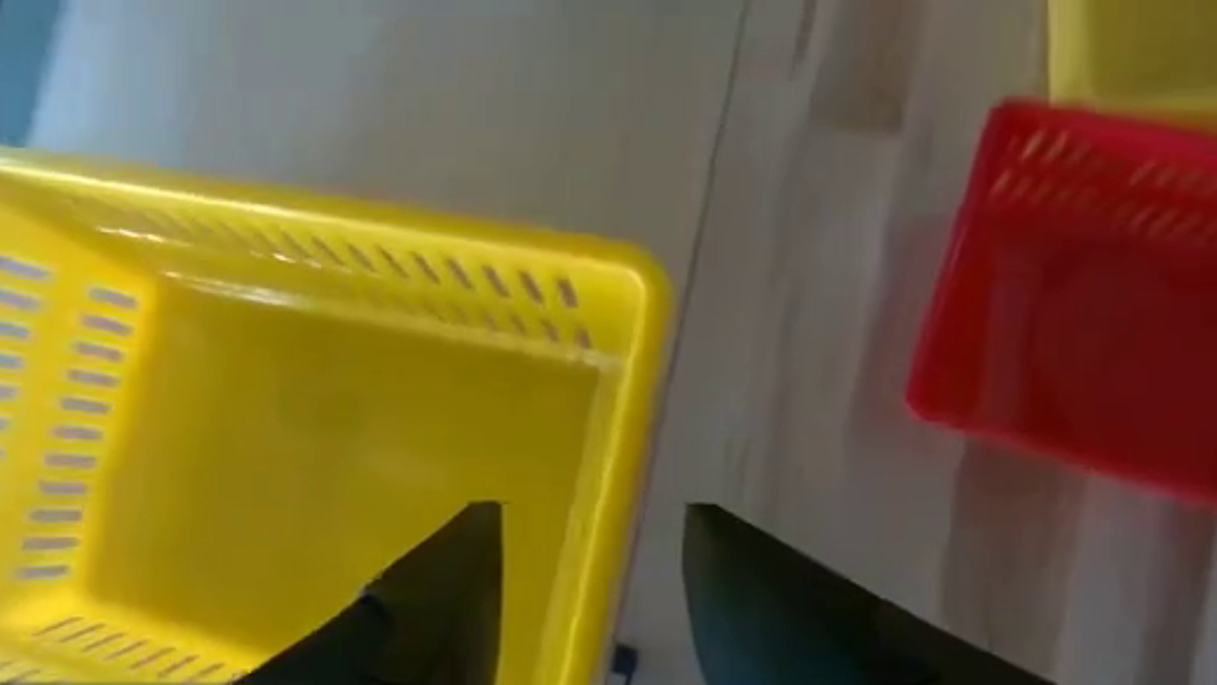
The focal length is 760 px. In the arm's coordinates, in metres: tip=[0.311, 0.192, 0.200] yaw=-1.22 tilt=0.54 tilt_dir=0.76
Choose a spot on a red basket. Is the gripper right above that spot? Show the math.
Red basket: at (1103, 341)
Where the gripper would land: (683, 523)
Gap right in the picture ≈ 0.161 m
Gap up in the picture ≈ 0.069 m
Picture right, in the arm's axes = (cos(yaw), sin(yaw)) = (cos(-1.22), sin(-1.22)) = (0.344, -0.939)
Picture up, in the arm's axes = (-sin(yaw), cos(yaw)) = (0.939, 0.344)
Move = gap right * picture right + gap up * picture up = 0.161 * (0.344, -0.939) + 0.069 * (0.939, 0.344) = (0.120, -0.127) m
Target = tip + move = (0.311, 0.192) + (0.120, -0.127) = (0.431, 0.065) m
Distance to move = sqrt(0.120^2 + (-0.127)^2) = 0.175 m
Lined up (within 0.02 m)? 0.175 >= 0.02, so no
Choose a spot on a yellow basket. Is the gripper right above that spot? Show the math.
Yellow basket: at (275, 334)
Where the gripper would land: (683, 523)
Gap right in the picture ≈ -0.098 m
Gap up in the picture ≈ 0.051 m
Picture right, in the arm's axes = (cos(yaw), sin(yaw)) = (cos(-1.22), sin(-1.22)) = (0.344, -0.939)
Picture up, in the arm's axes = (-sin(yaw), cos(yaw)) = (0.939, 0.344)
Move = gap right * picture right + gap up * picture up = -0.098 * (0.344, -0.939) + 0.051 * (0.939, 0.344) = (0.014, 0.110) m
Target = tip + move = (0.311, 0.192) + (0.014, 0.110) = (0.325, 0.302) m
Distance to move = sqrt(0.014^2 + 0.110^2) = 0.111 m
Lined up (within 0.02 m)? 0.111 >= 0.02, so no
